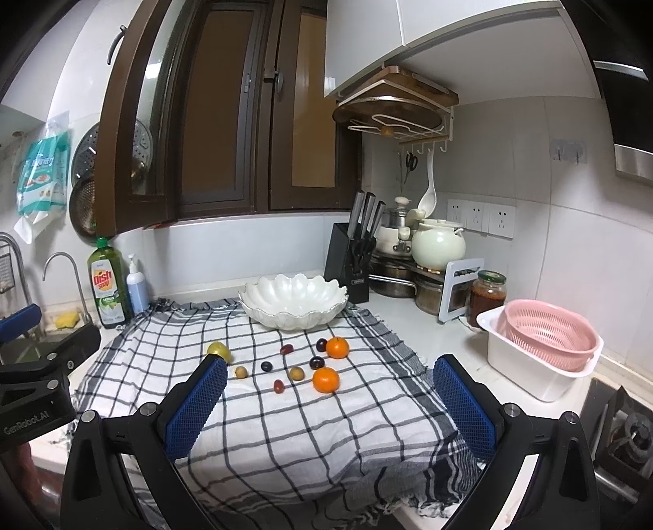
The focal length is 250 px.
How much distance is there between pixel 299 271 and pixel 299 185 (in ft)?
0.995

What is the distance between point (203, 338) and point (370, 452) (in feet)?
1.459

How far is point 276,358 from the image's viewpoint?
480mm

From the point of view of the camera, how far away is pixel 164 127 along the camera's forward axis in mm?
489

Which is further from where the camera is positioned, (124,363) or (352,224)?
(352,224)

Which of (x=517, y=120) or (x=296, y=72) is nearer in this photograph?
(x=517, y=120)

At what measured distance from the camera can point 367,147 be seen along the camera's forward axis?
2.785 ft

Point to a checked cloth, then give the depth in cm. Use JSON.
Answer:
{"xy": [286, 428], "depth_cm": 31.0}

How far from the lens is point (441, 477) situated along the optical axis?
21.6cm

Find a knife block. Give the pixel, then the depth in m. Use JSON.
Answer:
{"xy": [349, 261], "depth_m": 0.704}

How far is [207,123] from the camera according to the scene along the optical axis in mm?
684

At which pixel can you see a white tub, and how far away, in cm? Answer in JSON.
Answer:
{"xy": [532, 378], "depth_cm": 31.8}

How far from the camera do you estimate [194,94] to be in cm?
61.6

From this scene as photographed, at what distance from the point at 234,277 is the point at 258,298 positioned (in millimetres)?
131

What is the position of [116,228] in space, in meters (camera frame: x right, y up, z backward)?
(-0.402, 0.098, -0.339)

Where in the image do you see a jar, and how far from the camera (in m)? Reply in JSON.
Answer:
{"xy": [487, 293], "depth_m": 0.545}

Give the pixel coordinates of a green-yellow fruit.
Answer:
(218, 350)

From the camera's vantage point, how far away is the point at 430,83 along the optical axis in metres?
0.437

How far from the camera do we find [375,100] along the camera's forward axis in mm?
473

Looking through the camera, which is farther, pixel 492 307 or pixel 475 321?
pixel 475 321

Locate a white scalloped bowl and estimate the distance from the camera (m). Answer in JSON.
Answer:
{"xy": [294, 300], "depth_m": 0.730}

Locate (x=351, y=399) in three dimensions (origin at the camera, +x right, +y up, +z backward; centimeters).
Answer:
(3.4, -19.1, -37.3)

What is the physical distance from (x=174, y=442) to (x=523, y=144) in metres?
0.818
